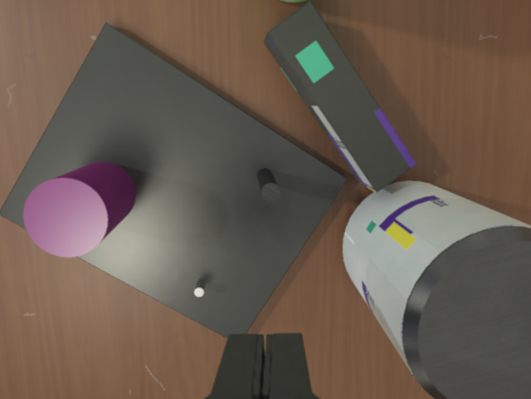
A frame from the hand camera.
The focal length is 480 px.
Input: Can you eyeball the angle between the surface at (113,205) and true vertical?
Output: 0°
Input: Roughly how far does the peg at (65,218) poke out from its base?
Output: 0.06 meters
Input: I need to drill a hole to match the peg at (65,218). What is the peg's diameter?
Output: 0.03 meters
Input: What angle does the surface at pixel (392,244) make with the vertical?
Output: 0°
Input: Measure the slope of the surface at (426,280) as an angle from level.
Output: 46°
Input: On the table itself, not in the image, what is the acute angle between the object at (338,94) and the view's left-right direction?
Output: 54°
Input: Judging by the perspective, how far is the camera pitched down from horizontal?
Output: 78°
